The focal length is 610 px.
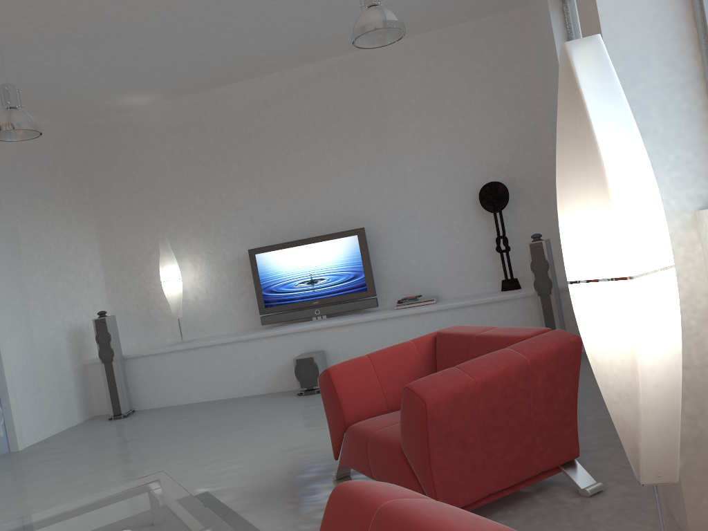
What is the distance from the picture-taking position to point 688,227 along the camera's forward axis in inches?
85.6

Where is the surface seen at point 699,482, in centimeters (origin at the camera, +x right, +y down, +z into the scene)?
(124, 78, 221)

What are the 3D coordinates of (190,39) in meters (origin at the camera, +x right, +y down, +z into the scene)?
(-1.50, -2.07, 5.63)

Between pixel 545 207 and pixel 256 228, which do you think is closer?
pixel 545 207

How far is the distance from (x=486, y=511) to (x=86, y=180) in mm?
6604

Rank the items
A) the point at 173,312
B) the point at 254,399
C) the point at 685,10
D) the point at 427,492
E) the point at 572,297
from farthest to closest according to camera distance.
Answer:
the point at 173,312 > the point at 254,399 > the point at 427,492 > the point at 685,10 > the point at 572,297

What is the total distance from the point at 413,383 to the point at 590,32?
1586 millimetres

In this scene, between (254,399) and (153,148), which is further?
(153,148)

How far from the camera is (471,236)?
657 cm

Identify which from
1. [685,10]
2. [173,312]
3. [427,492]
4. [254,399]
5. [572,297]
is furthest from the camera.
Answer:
[173,312]

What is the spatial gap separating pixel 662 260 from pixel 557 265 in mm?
4707

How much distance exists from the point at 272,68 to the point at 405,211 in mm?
2179

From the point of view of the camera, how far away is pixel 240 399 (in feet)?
21.3

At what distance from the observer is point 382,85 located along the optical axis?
6.71 metres

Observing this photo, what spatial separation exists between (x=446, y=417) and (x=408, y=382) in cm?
94

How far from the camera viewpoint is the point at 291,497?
342 centimetres

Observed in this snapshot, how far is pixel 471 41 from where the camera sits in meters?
6.47

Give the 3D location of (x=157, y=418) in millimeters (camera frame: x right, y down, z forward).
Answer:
(-2015, 1569, 6282)

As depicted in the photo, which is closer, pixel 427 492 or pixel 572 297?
pixel 572 297

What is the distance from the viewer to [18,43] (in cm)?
507

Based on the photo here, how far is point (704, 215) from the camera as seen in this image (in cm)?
208

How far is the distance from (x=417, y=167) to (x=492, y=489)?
14.8ft

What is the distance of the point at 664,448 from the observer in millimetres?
1845
